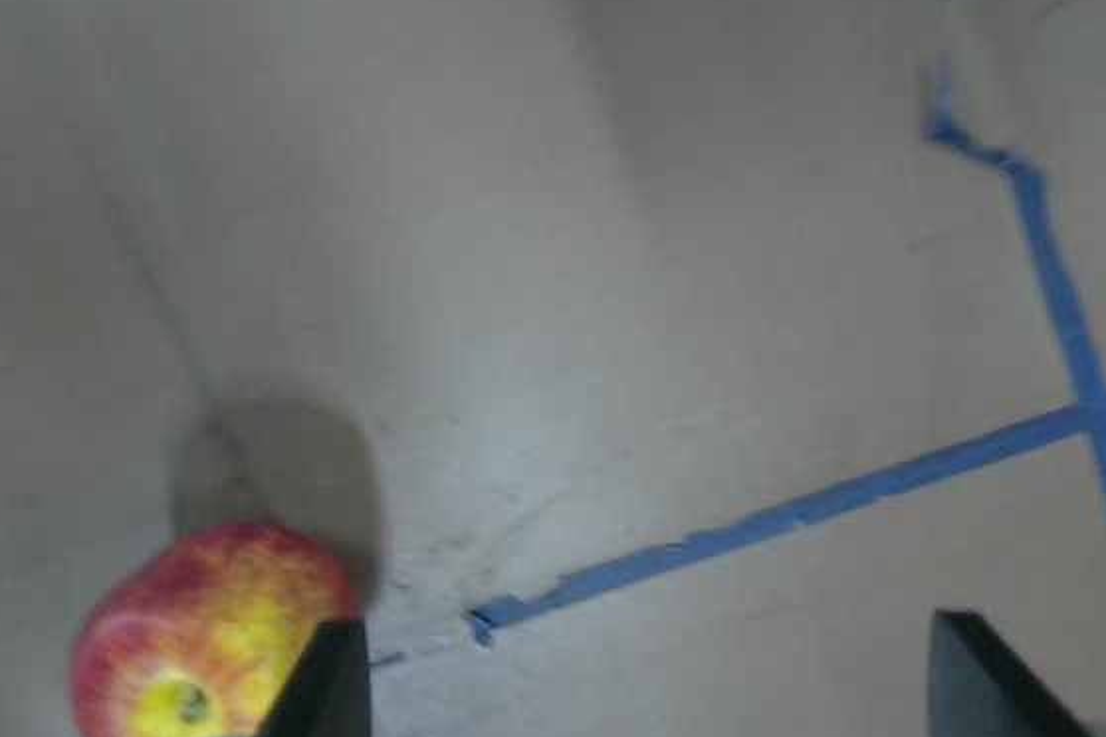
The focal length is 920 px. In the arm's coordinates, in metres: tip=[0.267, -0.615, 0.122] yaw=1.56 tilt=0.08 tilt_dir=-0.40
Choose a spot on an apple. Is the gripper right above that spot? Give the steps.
Apple: pixel (185, 654)
Spot straight below the gripper: (628, 425)
Gap right in the image: about -0.115 m
Gap up in the image: about -0.041 m
Image right, in the arm's axes = (cos(yaw), sin(yaw)) = (cos(1.56), sin(1.56)) = (0.011, 1.000)
Image up, in the arm's axes = (-sin(yaw), cos(yaw)) = (-1.000, 0.011)
Move = gap right * image right + gap up * image up = -0.115 * (0.011, 1.000) + (-0.041) * (-1.000, 0.011) = (0.040, -0.115) m
Target = tip + move = (0.267, -0.615) + (0.040, -0.115) = (0.307, -0.730) m
Distance to move = sqrt(0.040^2 + (-0.115)^2) = 0.122 m
Lined up (within 0.02 m)? 0.122 >= 0.02, so no
